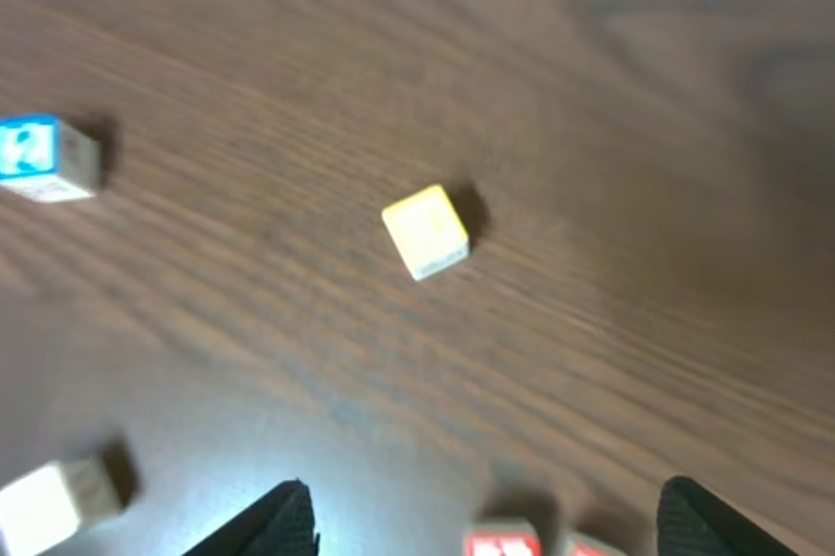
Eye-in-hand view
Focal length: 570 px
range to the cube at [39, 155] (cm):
25.7
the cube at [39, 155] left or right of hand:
left
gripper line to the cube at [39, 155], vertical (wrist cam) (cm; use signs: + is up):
3.0
